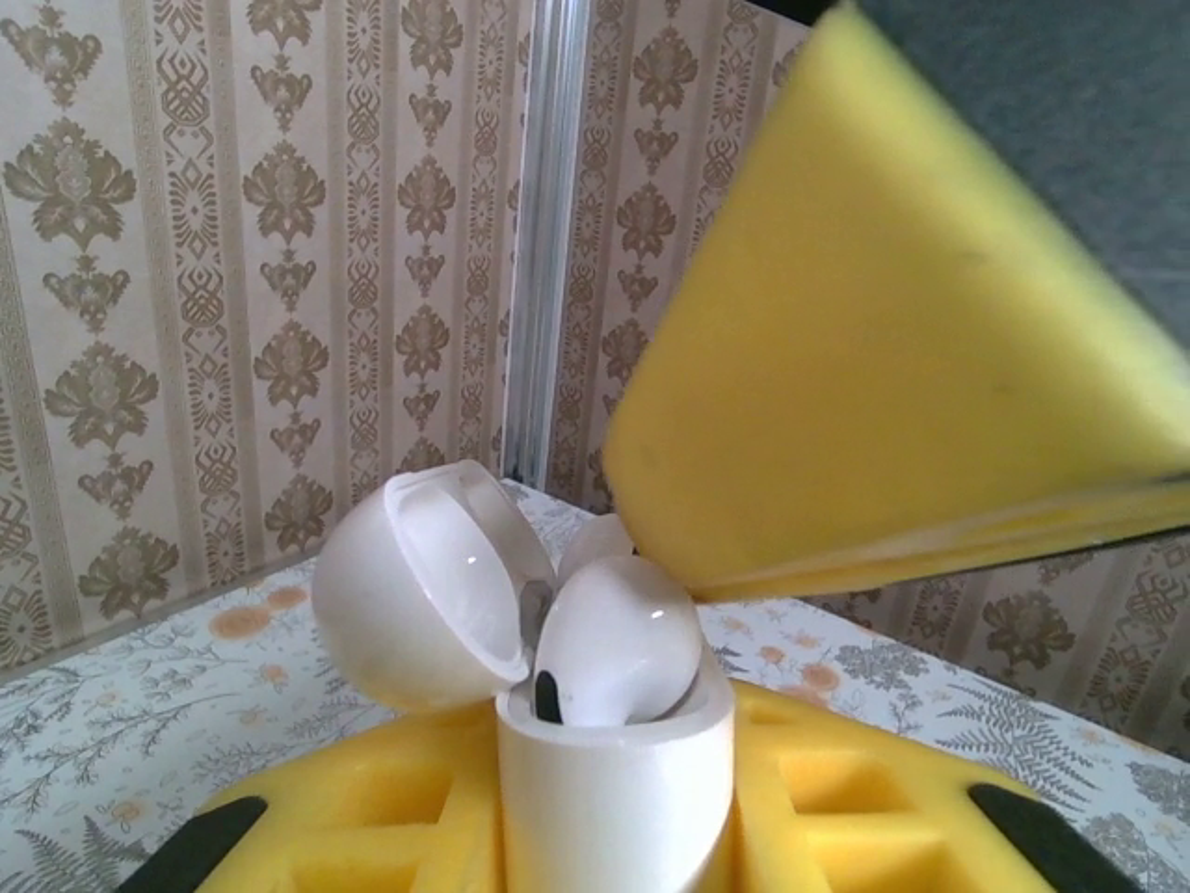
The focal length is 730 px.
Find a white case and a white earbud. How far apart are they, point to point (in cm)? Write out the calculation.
White case: at (605, 782), depth ≈ 5.5 cm
White earbud: at (623, 635), depth ≈ 6.3 cm
Offset across the image ≈ 1.0 cm
Depth offset = 6.3 - 5.5 = 0.8 cm
Straight-line distance = sqrt(offset across the image^2 + depth offset^2) = sqrt(1.0^2 + 0.8^2) = 1.3 cm
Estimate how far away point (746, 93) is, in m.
0.628
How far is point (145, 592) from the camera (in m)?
0.548
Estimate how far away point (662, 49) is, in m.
0.661
